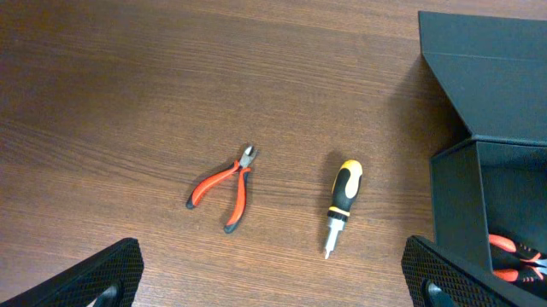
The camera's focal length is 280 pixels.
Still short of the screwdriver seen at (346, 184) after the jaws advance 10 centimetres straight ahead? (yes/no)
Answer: Yes.
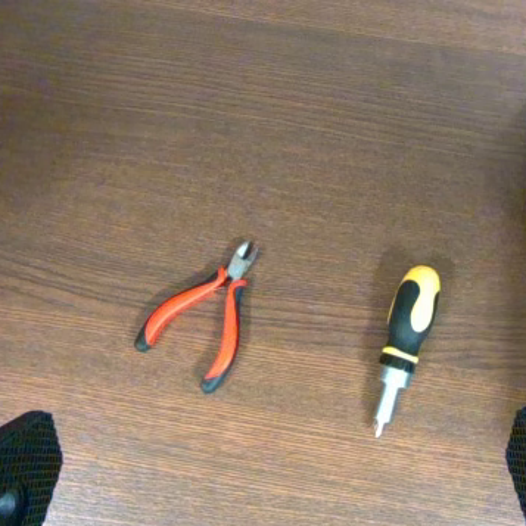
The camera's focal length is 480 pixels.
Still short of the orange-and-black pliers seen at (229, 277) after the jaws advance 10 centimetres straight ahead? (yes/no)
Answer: Yes.
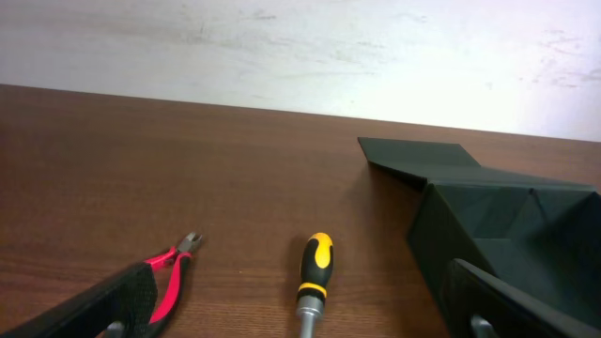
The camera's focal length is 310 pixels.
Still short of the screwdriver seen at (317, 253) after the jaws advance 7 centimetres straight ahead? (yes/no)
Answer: Yes.
